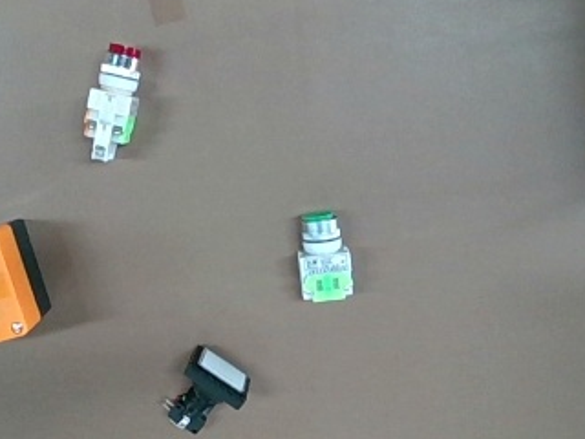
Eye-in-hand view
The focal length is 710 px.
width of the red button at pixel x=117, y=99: 3 cm
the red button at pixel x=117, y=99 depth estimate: 49 cm
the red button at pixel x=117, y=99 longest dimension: 8 cm
